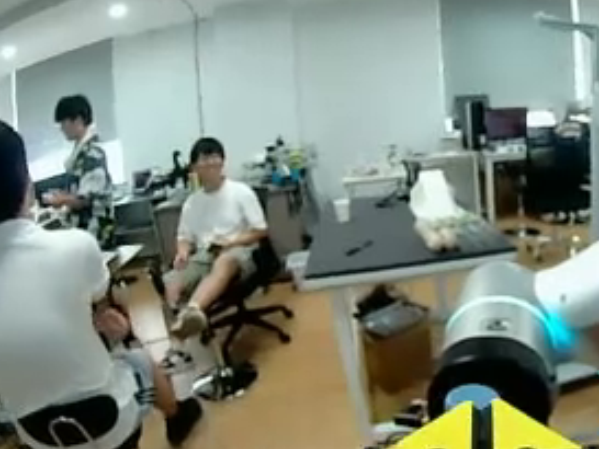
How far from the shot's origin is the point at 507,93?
187.72 inches

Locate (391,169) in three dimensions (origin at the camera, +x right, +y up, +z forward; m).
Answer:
(0.713, 0.428, 3.579)

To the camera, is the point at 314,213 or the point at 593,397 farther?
the point at 314,213

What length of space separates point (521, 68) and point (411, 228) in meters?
3.974

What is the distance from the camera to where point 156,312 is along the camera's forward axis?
3545 mm

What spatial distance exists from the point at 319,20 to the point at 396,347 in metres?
3.788

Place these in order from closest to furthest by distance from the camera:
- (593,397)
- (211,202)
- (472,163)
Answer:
(593,397) < (211,202) < (472,163)

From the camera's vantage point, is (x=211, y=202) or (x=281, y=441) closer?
(x=281, y=441)

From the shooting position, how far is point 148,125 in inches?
199.05

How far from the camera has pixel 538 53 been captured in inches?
182.62

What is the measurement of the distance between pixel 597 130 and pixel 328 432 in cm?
177.4

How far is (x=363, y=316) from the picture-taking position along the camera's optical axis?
2.157 m

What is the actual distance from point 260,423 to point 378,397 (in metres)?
0.563

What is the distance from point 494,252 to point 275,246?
92.46 inches

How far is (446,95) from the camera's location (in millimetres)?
4802

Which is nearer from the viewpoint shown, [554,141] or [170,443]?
[170,443]

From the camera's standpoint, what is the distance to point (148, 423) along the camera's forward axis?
2109 millimetres

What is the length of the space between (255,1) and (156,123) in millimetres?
1680

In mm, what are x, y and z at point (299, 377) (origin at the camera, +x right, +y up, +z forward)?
(-34, -771, 2309)

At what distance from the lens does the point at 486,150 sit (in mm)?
4452

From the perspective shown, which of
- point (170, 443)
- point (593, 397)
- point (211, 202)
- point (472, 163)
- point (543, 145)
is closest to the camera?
point (593, 397)

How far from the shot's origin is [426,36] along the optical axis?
4.671 meters

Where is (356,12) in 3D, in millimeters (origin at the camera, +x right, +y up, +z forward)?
(469, 2263, 4630)
